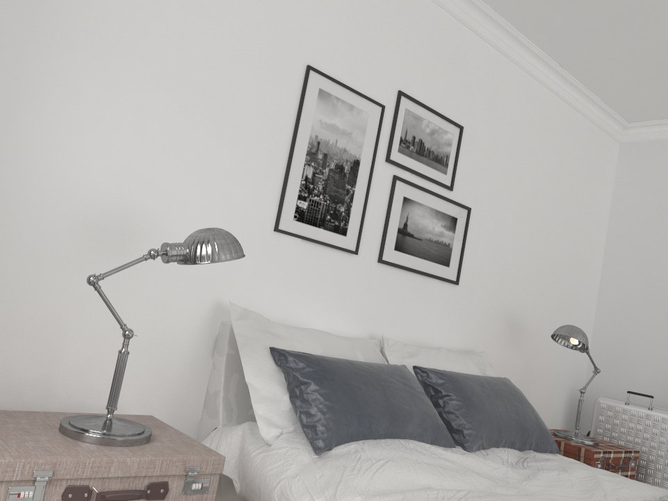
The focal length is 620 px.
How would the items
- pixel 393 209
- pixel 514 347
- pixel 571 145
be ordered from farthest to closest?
pixel 571 145 → pixel 514 347 → pixel 393 209

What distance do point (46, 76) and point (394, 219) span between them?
6.12 feet

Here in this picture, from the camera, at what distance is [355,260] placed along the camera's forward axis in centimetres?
320

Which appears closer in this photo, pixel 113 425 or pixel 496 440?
pixel 113 425

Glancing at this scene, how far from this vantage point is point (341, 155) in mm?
3095

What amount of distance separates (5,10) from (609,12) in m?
3.12

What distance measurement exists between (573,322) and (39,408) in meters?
3.91

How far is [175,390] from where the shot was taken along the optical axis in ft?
8.37

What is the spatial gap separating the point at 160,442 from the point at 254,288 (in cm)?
100

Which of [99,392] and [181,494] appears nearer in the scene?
[181,494]

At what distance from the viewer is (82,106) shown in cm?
224

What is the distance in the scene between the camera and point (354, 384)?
8.00 ft

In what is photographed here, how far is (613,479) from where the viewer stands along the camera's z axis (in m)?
2.66

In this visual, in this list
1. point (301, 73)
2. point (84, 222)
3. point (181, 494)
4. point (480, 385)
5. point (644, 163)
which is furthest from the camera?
point (644, 163)

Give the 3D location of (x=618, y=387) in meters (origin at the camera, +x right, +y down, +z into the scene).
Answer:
(2.20, 1.06, 4.79)

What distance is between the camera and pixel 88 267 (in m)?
2.29

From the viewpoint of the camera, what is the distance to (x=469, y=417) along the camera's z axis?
285 centimetres

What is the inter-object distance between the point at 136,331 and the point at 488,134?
2.55 metres

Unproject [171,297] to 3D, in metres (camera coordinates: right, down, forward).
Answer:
(-0.67, 0.19, 2.52)

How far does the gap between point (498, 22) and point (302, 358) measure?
8.44 feet

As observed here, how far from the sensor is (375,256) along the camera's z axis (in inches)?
130

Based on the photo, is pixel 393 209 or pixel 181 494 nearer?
pixel 181 494

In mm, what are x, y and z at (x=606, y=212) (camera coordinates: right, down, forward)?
(2237, -314, 5083)
